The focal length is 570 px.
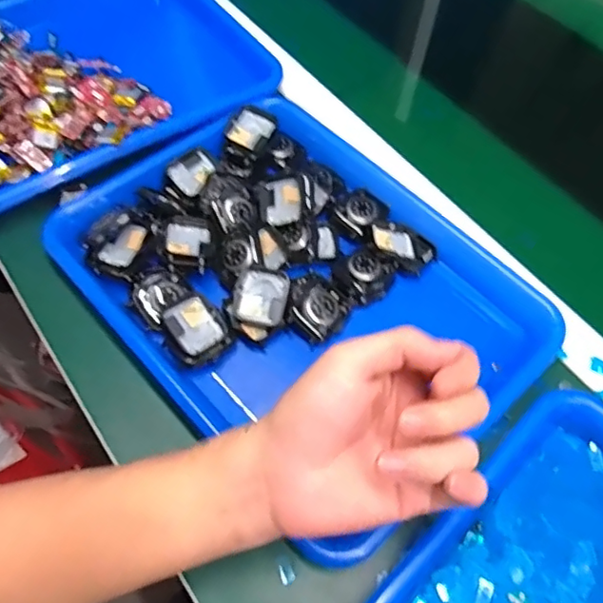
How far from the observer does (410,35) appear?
93.2cm

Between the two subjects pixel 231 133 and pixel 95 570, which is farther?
pixel 231 133

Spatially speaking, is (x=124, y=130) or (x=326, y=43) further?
(x=326, y=43)

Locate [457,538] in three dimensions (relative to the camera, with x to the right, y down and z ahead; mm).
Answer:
(96, 145, 345)

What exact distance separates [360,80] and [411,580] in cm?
82.0

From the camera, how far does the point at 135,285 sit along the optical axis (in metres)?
0.41

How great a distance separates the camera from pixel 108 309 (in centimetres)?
41.9

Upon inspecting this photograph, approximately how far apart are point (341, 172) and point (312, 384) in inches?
11.15

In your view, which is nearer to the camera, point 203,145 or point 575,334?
point 575,334

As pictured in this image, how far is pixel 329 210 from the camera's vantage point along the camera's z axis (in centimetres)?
46.7

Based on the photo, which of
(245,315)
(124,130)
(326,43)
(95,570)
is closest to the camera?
(95,570)

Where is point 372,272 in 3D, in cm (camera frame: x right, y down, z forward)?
(5.3, -2.2, 42.5)

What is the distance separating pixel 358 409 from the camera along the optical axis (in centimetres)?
26.9

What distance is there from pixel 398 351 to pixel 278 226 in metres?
0.21

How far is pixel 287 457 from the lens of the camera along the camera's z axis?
26.8cm

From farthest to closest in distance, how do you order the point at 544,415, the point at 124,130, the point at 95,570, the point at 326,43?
the point at 326,43 > the point at 124,130 > the point at 544,415 > the point at 95,570

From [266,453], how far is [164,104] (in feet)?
1.20

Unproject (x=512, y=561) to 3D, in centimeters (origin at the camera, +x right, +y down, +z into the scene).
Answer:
(12.7, 15.7, 34.1)

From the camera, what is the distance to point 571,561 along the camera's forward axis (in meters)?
0.34

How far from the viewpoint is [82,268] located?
0.43 m

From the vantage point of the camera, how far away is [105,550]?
0.920 feet

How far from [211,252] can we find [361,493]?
0.22m

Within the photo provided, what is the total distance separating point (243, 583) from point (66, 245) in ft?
0.89
